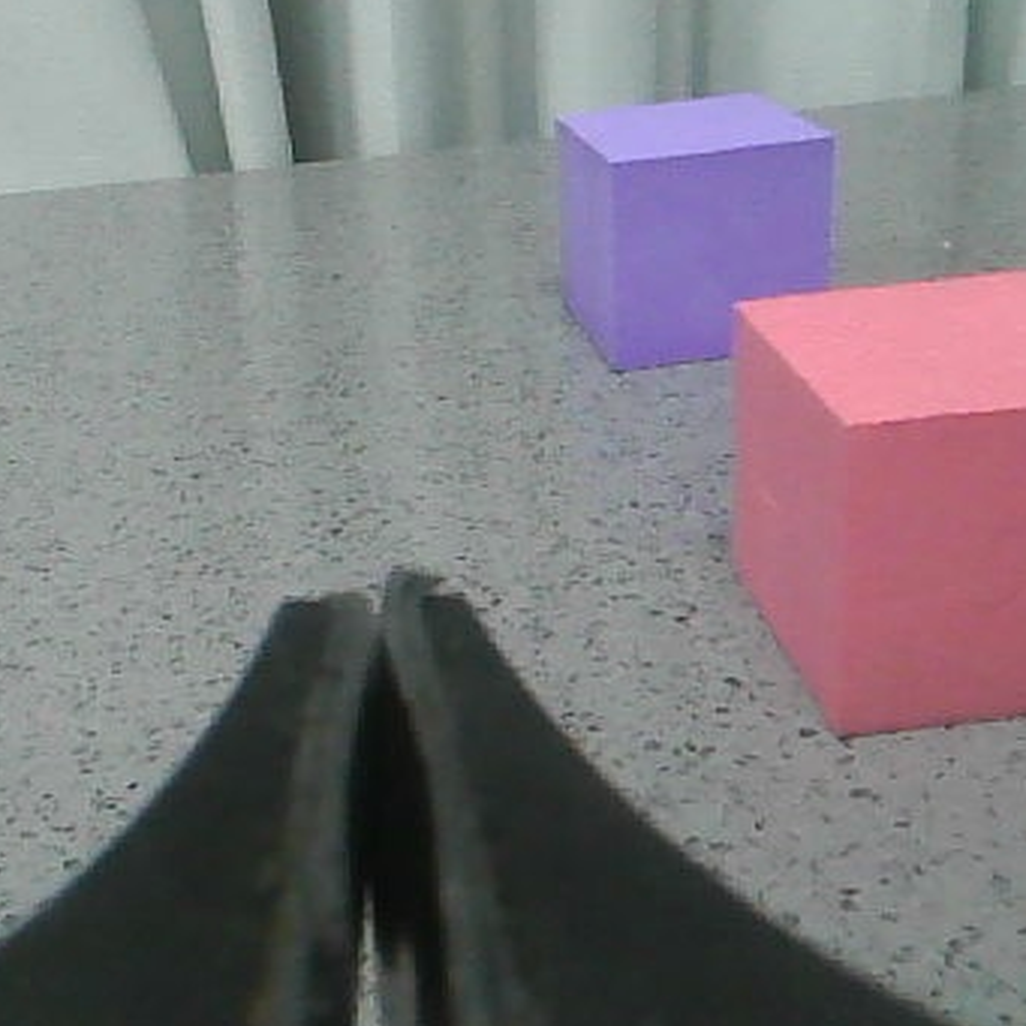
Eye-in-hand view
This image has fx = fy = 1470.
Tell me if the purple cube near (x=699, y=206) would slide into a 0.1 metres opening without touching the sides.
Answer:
Yep.
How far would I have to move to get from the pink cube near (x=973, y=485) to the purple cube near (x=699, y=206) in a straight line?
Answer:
0.166 metres.
